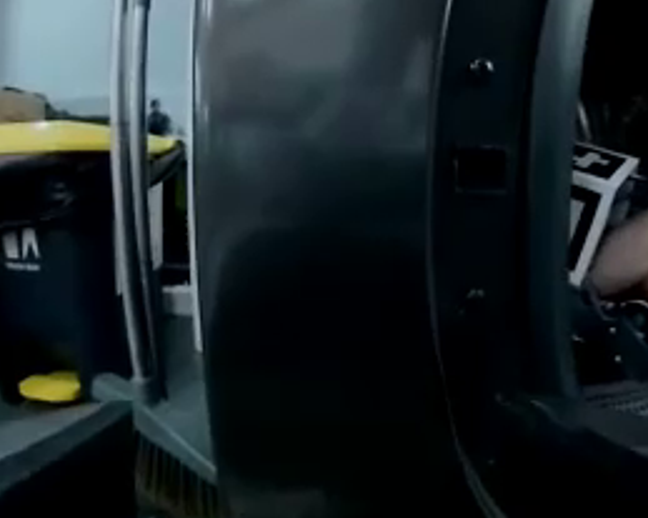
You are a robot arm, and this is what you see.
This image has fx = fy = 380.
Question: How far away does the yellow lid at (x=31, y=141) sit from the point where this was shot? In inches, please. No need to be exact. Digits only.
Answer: 19

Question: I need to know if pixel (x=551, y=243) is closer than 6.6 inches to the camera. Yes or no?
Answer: yes

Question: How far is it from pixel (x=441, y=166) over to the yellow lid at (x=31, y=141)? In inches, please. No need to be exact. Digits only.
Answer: 26

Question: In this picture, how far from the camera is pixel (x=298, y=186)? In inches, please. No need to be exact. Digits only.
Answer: 3

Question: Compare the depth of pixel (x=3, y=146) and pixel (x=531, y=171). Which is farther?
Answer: pixel (x=3, y=146)

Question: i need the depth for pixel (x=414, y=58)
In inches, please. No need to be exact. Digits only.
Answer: 3

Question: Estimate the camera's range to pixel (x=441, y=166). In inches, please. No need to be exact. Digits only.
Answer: 3

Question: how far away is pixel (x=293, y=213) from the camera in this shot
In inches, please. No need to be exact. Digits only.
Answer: 3

